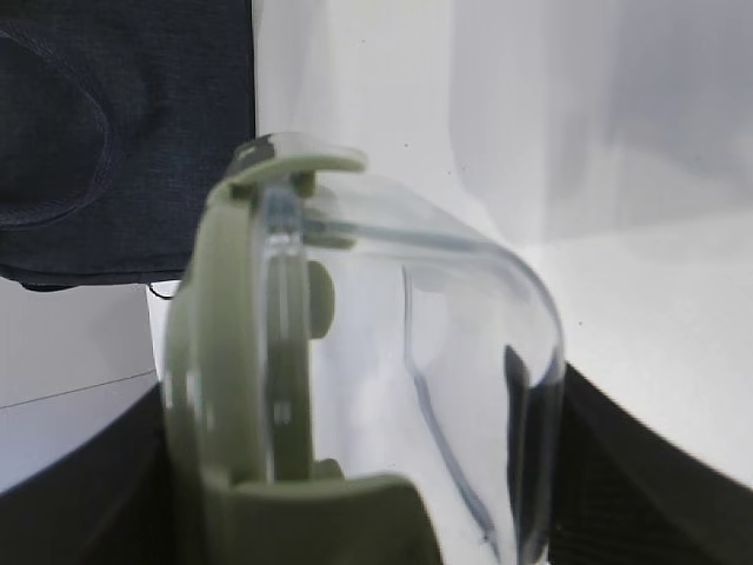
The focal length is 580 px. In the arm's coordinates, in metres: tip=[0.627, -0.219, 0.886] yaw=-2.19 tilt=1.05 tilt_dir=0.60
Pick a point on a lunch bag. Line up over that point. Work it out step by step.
Lunch bag: at (119, 118)
Where the gripper would land: (681, 315)
Gap right in the picture: about -0.329 m
Gap up in the picture: about 0.086 m
Picture right, in the arm's axes = (cos(yaw), sin(yaw)) = (cos(-2.19), sin(-2.19)) = (-0.580, -0.814)
Picture up, in the arm's axes = (-sin(yaw), cos(yaw)) = (0.814, -0.580)
Move = gap right * picture right + gap up * picture up = -0.329 * (-0.580, -0.814) + 0.086 * (0.814, -0.580) = (0.261, 0.218) m
New position = tip + move = (0.627, -0.219) + (0.261, 0.218) = (0.888, -0.001) m
Distance to move = sqrt(0.261^2 + 0.218^2) = 0.340 m
Lined up before moving (within 0.02 m)? 0.340 >= 0.02, so no
